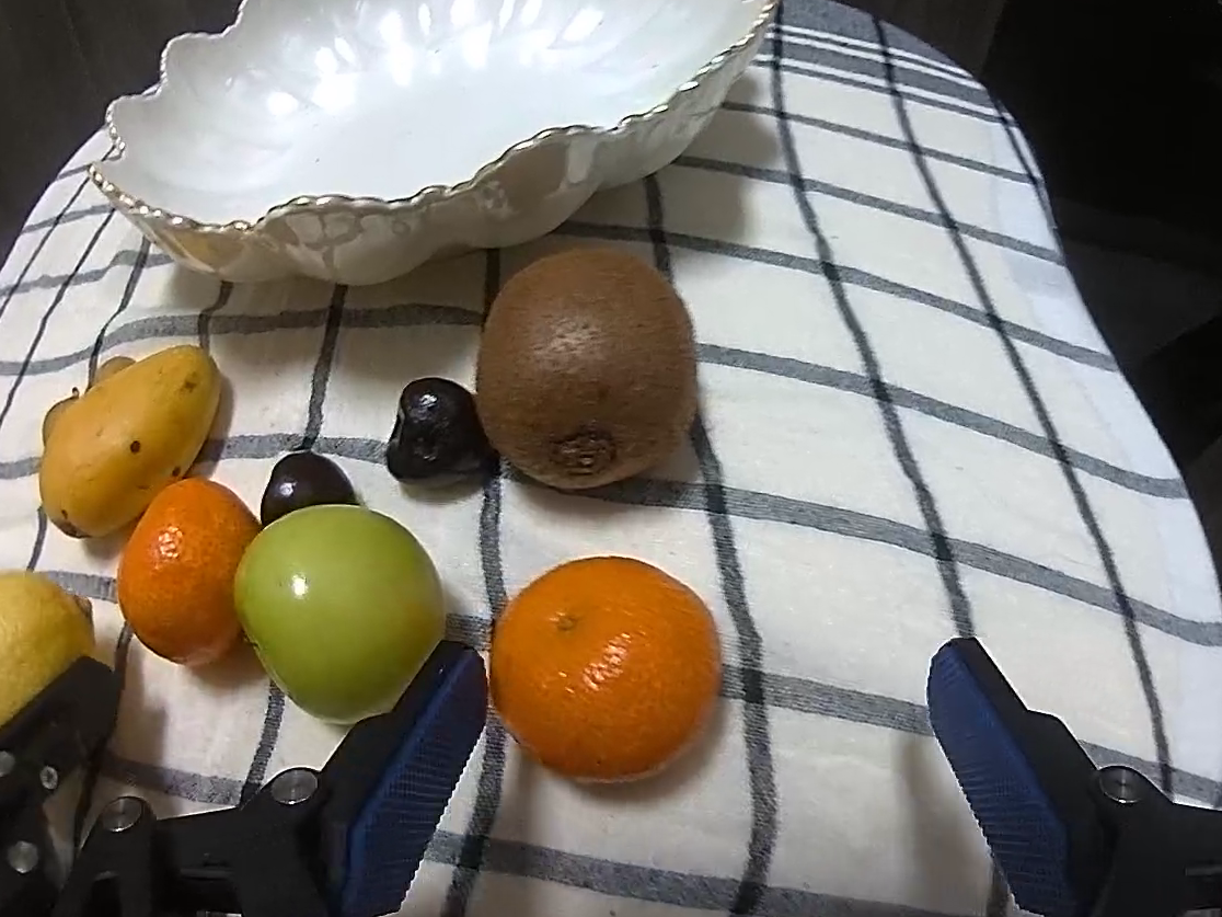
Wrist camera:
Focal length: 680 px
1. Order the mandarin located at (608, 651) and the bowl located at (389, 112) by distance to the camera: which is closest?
The mandarin
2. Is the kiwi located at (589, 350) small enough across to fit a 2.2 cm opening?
Nope
